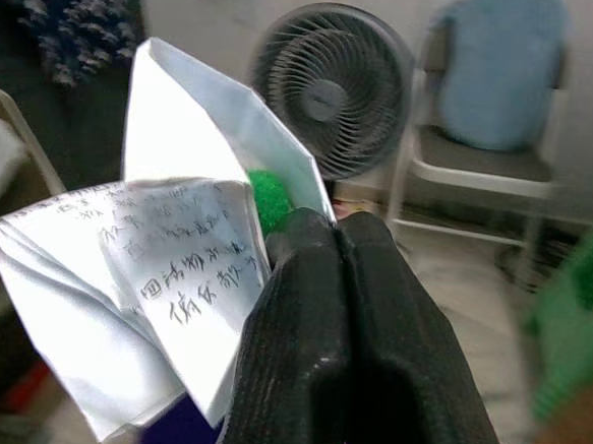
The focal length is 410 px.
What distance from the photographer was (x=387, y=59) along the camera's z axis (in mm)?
541

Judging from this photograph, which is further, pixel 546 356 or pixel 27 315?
pixel 546 356

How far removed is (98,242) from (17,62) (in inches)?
44.65

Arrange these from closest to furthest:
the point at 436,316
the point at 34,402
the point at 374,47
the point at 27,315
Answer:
the point at 436,316, the point at 27,315, the point at 374,47, the point at 34,402

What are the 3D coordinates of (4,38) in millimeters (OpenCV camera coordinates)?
(-659, -416, 931)

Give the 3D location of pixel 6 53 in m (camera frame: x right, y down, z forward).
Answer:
(-0.663, -0.387, 0.944)

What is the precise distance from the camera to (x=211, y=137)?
0.10 m

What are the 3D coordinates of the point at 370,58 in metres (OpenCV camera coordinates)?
(0.099, -0.219, 0.551)

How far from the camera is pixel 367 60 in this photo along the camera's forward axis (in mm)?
553

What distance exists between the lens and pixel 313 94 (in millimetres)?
584

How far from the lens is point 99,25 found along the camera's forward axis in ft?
3.67

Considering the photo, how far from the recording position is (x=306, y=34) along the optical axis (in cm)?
56.8

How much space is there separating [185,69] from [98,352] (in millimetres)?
74

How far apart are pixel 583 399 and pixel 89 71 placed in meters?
1.36

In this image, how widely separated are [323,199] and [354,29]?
512 mm

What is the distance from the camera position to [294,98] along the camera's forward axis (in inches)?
23.78

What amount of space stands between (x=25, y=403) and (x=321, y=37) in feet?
3.05

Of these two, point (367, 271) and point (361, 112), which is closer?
point (367, 271)

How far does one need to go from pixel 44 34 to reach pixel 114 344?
113.7cm

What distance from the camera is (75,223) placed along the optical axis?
0.10 meters

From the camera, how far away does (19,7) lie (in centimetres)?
90.1

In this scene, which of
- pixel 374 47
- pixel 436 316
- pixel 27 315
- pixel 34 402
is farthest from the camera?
pixel 34 402

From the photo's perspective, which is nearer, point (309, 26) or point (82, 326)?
point (82, 326)
